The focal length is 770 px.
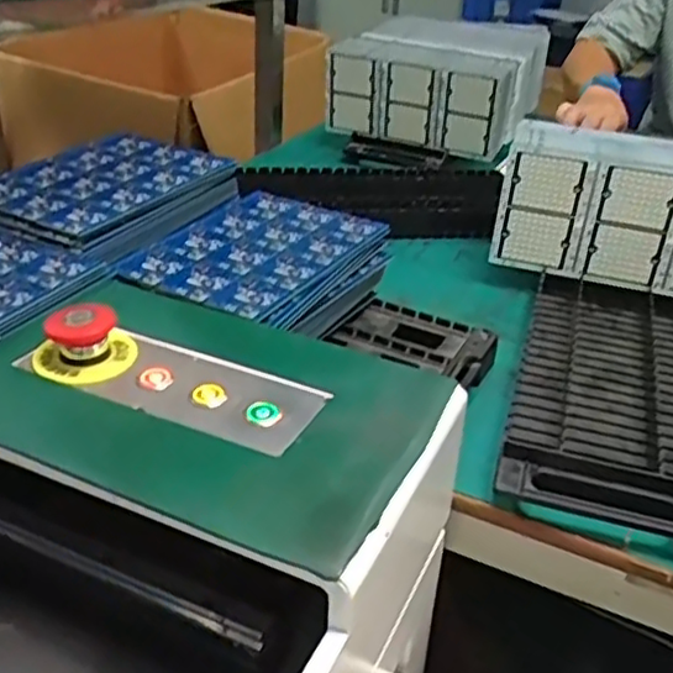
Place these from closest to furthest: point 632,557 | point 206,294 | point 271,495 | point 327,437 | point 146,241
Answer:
point 271,495
point 327,437
point 632,557
point 206,294
point 146,241

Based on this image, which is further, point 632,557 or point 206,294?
point 206,294

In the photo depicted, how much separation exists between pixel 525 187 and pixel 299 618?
19.86 inches

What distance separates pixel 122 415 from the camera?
40.3cm

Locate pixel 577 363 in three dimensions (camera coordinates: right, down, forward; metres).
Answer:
(0.203, 0.023, 0.654)

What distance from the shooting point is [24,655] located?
39.4cm

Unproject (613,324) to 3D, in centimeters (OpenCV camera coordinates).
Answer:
(25.9, -1.2, 72.7)

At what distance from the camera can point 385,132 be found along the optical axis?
1138mm

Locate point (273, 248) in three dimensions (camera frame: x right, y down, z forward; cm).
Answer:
(-4.9, -6.9, 60.6)

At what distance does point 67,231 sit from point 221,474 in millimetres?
288

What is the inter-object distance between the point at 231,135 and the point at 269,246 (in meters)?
0.736

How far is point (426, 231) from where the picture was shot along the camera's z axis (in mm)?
892

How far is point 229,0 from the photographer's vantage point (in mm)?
1824

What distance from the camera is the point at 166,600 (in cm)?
37.9

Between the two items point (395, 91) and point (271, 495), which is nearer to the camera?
point (271, 495)

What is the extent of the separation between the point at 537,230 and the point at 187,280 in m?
0.366

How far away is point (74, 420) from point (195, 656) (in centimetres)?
13.4

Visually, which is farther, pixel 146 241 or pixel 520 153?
pixel 520 153

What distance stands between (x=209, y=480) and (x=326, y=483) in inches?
2.18

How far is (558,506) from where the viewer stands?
1.591 ft

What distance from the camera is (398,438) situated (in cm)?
39.6

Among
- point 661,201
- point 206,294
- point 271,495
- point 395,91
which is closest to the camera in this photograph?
point 271,495

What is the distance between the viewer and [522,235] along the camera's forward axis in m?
0.758
